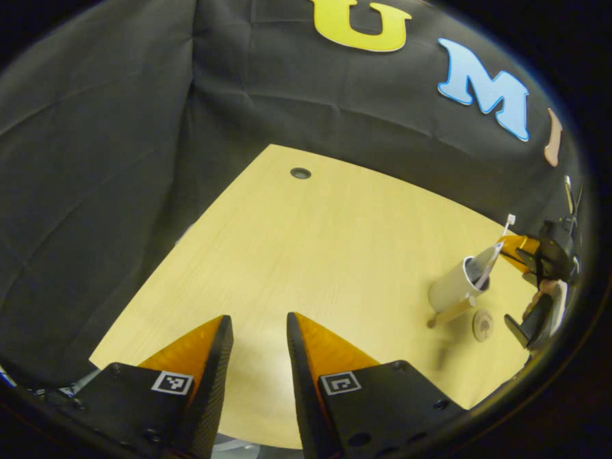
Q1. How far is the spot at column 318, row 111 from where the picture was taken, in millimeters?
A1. Somewhere near 609 millimeters.

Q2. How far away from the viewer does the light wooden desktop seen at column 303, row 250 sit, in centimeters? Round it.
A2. The light wooden desktop seen at column 303, row 250 sits about 40 centimeters away.

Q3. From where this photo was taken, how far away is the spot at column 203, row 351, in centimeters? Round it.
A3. 9 centimeters or so.

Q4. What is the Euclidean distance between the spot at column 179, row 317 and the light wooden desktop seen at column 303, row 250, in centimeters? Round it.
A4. roughly 25 centimeters

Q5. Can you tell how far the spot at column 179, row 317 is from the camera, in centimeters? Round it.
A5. I'd say 26 centimeters.

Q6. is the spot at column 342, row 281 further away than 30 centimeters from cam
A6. Yep

